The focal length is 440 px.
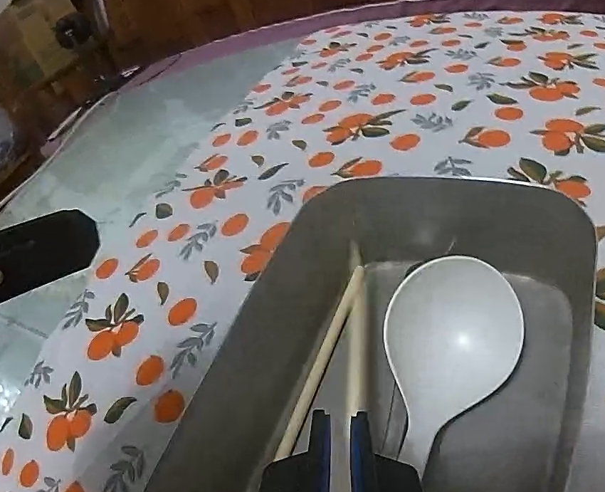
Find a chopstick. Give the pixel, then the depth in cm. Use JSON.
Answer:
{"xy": [357, 336], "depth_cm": 19.5}

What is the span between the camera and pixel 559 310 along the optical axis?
165 mm

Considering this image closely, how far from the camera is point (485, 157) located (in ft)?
0.856

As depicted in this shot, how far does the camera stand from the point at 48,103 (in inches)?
58.30

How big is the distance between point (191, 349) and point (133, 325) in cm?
6.3

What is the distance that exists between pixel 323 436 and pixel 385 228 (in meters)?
0.121

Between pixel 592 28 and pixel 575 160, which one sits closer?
pixel 575 160

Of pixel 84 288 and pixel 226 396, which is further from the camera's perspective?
pixel 84 288

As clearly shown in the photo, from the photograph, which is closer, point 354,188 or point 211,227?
point 354,188

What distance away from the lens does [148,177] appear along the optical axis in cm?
44.1

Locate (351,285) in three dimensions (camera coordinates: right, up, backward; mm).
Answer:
(25, -20, -217)

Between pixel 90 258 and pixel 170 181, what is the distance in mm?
288

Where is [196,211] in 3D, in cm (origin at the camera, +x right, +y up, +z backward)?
(-8.4, 2.8, -34.1)

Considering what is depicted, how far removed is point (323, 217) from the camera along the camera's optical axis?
0.654 ft

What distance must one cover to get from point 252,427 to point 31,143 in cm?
180.3

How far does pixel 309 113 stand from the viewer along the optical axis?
39.1 cm

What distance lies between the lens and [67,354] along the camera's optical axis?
281 mm

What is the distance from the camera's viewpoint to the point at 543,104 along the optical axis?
0.933 feet
